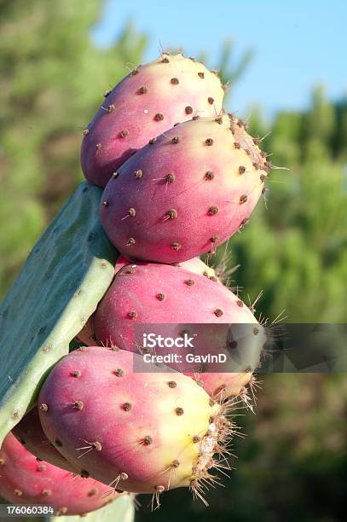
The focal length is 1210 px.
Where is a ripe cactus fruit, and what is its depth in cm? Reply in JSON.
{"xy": [132, 421], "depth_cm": 45.1}
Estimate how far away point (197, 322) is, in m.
0.49
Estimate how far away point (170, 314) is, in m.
0.49
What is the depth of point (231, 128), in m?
0.50
